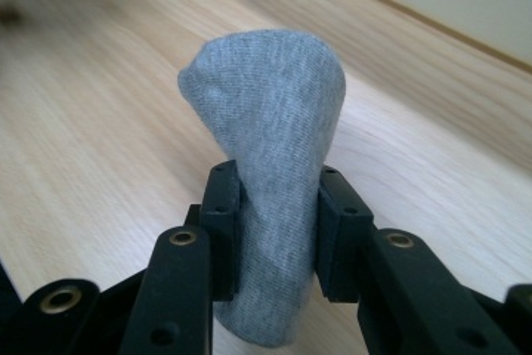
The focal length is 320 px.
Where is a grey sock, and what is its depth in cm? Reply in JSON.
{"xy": [263, 77], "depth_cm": 8.4}
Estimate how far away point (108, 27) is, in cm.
19.7
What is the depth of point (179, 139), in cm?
15.6
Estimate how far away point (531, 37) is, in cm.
12.2
